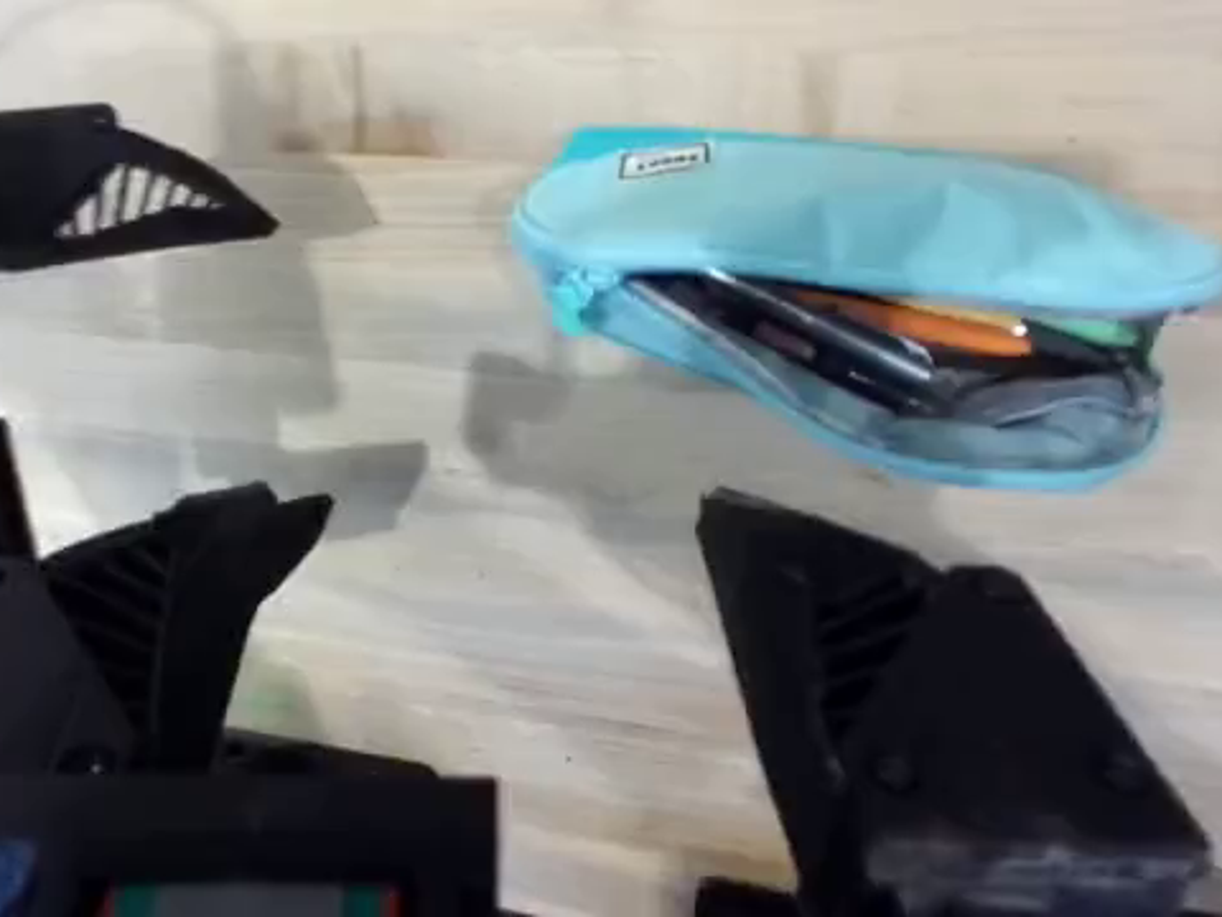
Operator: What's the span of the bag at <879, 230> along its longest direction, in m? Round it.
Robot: 0.22 meters
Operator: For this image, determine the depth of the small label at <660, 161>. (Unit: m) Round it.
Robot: 0.33 meters
